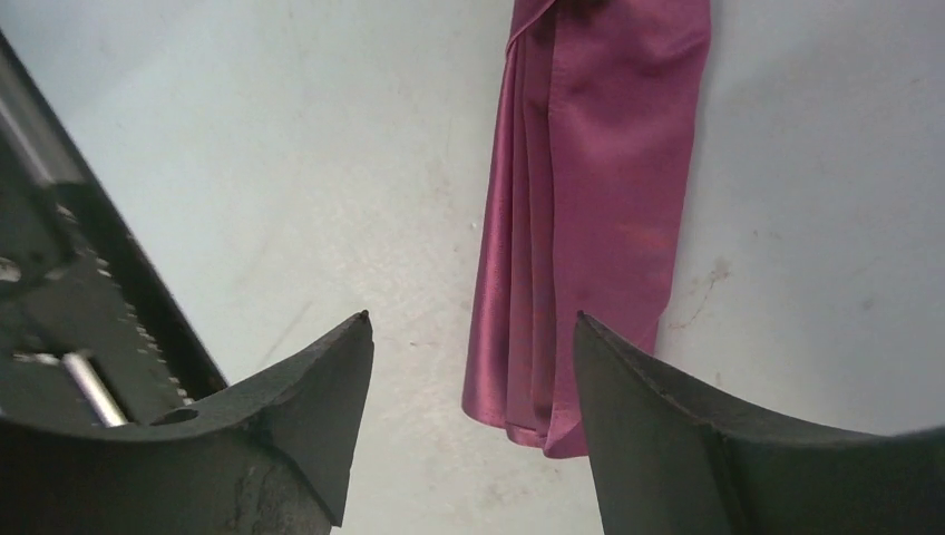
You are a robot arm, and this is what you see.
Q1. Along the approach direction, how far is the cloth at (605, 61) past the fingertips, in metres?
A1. 0.124 m

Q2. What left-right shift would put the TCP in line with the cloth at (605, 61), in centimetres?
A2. Right: 5.9 cm

